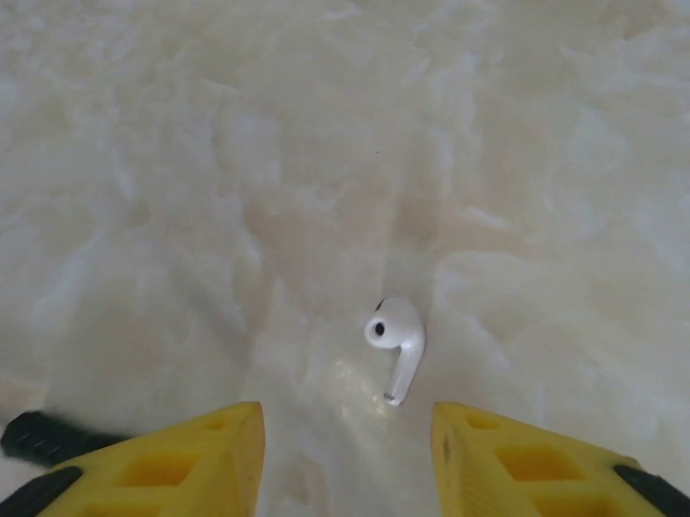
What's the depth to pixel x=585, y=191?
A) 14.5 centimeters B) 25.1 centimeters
A)

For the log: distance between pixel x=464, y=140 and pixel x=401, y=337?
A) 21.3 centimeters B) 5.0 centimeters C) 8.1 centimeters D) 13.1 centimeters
C)

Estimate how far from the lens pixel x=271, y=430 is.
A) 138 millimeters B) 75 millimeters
A)

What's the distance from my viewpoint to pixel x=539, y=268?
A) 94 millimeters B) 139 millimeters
B)

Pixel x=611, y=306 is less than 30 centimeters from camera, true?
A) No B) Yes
B)

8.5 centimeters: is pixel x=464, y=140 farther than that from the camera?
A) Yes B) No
A)

